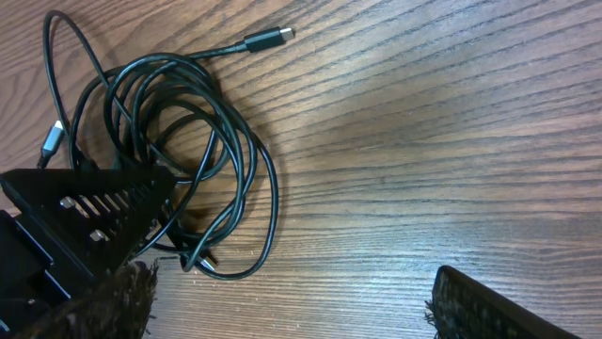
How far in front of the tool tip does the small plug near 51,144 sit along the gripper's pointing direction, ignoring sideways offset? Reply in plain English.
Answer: Approx. 0.170 m.
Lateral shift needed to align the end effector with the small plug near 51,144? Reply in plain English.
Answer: Roughly 0.212 m to the left for the small plug near 51,144.
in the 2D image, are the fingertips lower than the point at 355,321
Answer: No.
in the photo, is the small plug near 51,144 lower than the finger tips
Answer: No.
